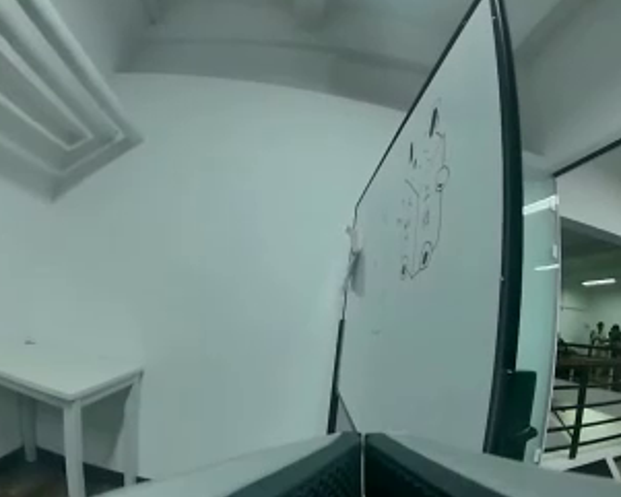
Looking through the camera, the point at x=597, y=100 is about one hundred forty-eight centimetres away.
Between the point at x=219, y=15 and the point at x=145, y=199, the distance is one hundred fifty-five centimetres.
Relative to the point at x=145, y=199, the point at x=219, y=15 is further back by thirty-seven centimetres.
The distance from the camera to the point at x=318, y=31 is two hundred fourteen centimetres.
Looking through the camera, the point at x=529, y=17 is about one hundred seventy-four centimetres away.
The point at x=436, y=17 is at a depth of two hundred five centimetres.
